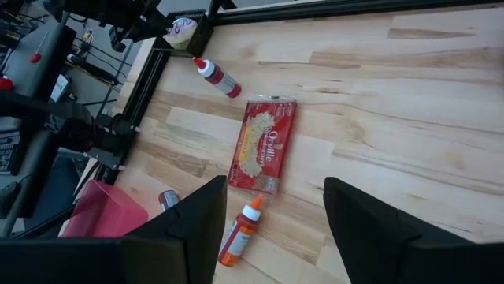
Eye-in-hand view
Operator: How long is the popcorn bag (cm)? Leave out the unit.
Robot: 17.2
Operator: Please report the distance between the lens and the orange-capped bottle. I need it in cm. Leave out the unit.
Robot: 39.0
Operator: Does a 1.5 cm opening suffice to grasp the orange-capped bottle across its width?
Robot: No
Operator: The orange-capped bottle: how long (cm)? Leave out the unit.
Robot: 11.8
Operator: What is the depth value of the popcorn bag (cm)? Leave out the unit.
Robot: 44.8
